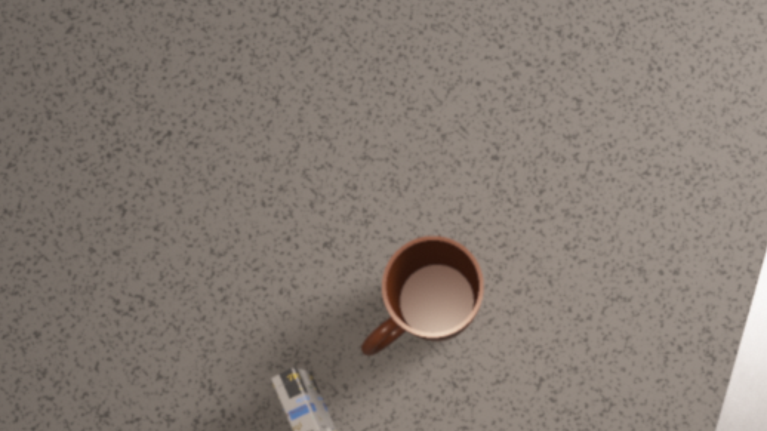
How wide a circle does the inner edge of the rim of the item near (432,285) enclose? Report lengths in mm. 67
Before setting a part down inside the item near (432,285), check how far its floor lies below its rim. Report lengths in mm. 91
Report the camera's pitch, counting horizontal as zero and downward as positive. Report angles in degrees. 76
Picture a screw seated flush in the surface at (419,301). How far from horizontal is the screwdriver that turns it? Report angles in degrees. 90
